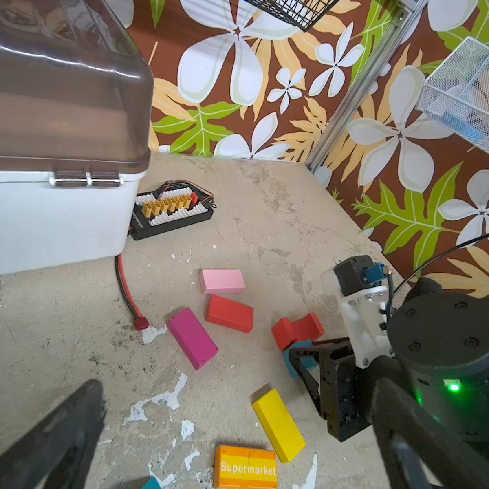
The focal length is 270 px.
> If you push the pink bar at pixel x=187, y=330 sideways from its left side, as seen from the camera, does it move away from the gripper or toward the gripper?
toward the gripper
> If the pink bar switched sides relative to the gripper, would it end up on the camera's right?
yes
